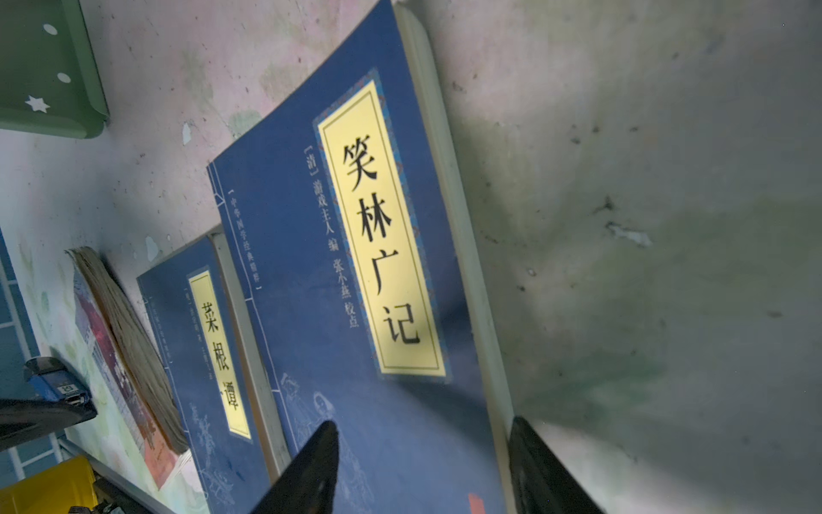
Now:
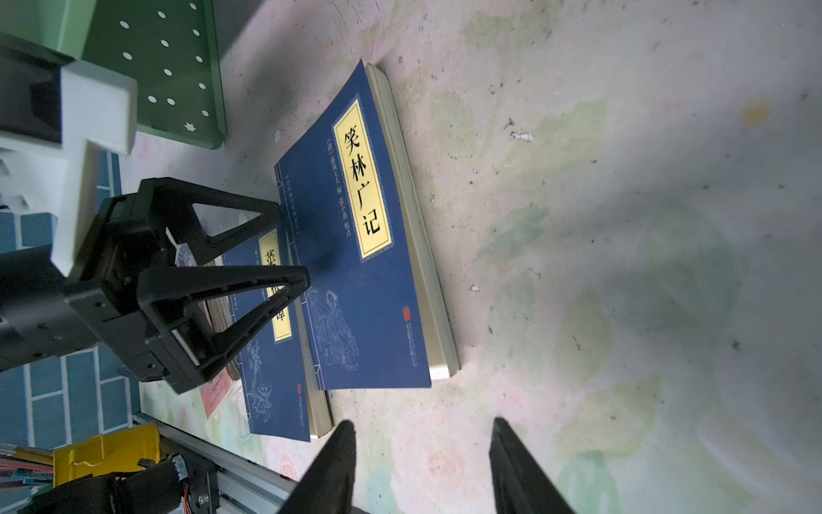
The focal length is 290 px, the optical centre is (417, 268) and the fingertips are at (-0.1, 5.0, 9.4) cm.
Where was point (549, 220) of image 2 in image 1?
[665, 386]
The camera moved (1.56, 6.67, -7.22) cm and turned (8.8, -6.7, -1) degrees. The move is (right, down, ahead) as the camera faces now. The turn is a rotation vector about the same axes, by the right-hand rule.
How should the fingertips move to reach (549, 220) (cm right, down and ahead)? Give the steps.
Same point in image 1: (665, 386)
Lens distortion: small
Corrected for the turn = (665, 386) rotated by (-8.8, 6.7, 1) degrees = (754, 467)
Disparity in y = 467 - 220 = 247 px
Pixels from centre = 467 - 268 = 199 px
Depth = (focal length × move down - pixels from centre × move ahead) / disparity = (290 × 6.67 - 199 × (-7.22)) / 247 = (1934.3 - (-1436.78)) / 247 = 3371.08 / 247 = 13.6 cm
Right of the camera ≈ 6.2 cm
Down from the camera ≈ -2.1 cm
Offset = (right, down, depth) - fingertips = (6.2, -2.1, 13.6) - (-0.1, 5.0, 9.4) = (6.3, -7.1, 4.2) cm
Would the fingertips close on that exact spot? no
